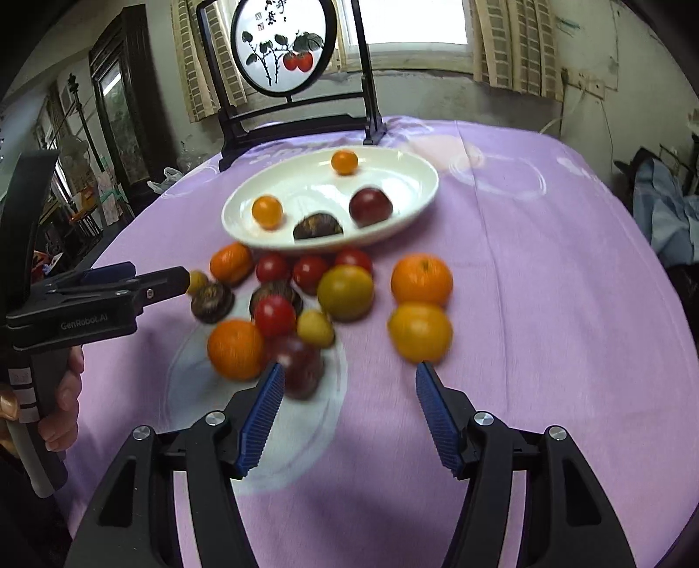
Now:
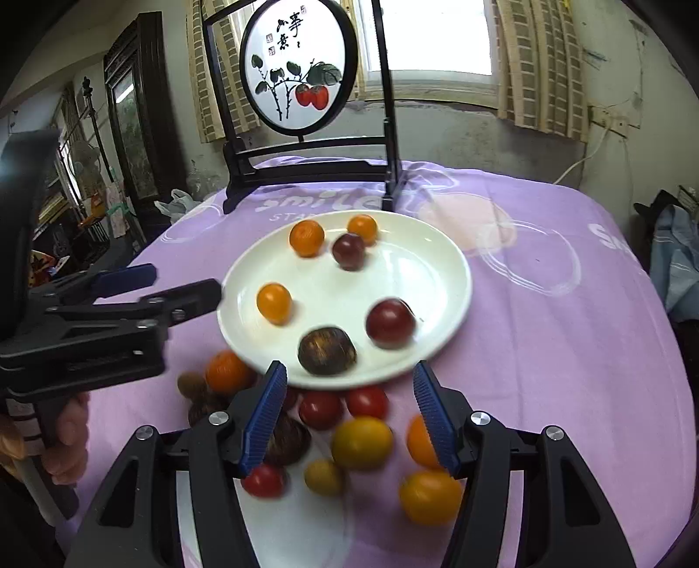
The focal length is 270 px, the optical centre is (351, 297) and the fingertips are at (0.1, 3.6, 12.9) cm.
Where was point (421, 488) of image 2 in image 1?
[409, 316]
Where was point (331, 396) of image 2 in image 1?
[320, 257]
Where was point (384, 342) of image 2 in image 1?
[367, 221]
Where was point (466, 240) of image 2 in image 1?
[439, 164]
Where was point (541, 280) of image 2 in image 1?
[507, 188]
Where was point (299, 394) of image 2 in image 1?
[293, 269]
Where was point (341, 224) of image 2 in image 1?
[326, 158]
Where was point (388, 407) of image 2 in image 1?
[373, 274]
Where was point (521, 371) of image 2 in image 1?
[494, 248]
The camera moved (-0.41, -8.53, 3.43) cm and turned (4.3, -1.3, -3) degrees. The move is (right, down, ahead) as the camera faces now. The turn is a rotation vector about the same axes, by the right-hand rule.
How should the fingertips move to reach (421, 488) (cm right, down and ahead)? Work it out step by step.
Same point in image 1: (409, 316)
Lens distortion: too large to triangulate
Depth by eye ~ 12.2 cm
Right of the camera ~ 4.1 cm
Down from the camera ~ 11.0 cm
From the fingertips = (right, down, depth) - fingertips = (4.1, 11.0, 12.2) - (0.1, 3.6, 12.9) = (4.0, 7.4, -0.7) cm
If I closed now, would that point be between the fingertips? no
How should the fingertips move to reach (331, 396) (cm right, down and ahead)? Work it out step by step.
Same point in image 1: (320, 257)
Lens distortion: small
Corrected for the turn = (320, 257) rotated by (-4.3, 1.3, 3) degrees = (328, 276)
Parallax in y = 276 - 396 = -120 px
Pixels from centre = 276 - 297 = -21 px
Depth = (focal length * move down - pixels from centre * move ahead) / parallax = (270 * (-8.53) - (-21) * 3.43) / (-120) = (-2303.1 - (-72.03)) / (-120) = -2231.07 / (-120) = 18.6 cm
Right of the camera ~ -1.4 cm
Down from the camera ~ 7.1 cm
From the fingertips = (right, down, depth) - fingertips = (-1.4, 7.1, 18.6) - (0.1, 3.6, 12.9) = (-1.5, 3.5, 5.7) cm
If I closed now, would that point be between the fingertips? no
